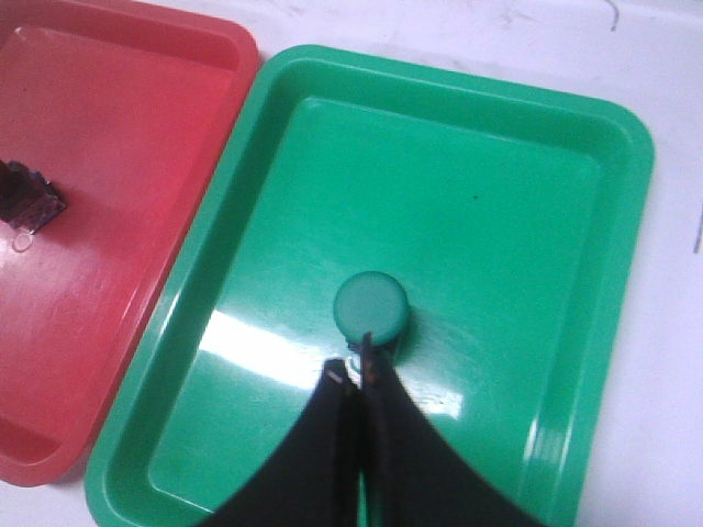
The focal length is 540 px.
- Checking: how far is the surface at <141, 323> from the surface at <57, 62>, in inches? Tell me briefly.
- The distance of the surface at <141, 323> from the surface at <57, 62> is about 9.9 inches.
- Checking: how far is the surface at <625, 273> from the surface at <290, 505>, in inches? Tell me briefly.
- The distance of the surface at <625, 273> from the surface at <290, 505> is about 11.2 inches.
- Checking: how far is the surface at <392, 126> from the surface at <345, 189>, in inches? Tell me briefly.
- The distance of the surface at <392, 126> from the surface at <345, 189> is about 2.2 inches.
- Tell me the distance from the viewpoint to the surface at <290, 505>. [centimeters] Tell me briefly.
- Looking through the camera, the surface at <290, 505> is about 6.5 centimeters away.
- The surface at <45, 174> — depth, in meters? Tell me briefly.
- In camera coordinates, the surface at <45, 174> has a depth of 0.409 meters.
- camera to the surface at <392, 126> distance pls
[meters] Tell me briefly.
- The surface at <392, 126> is at a depth of 0.381 meters.
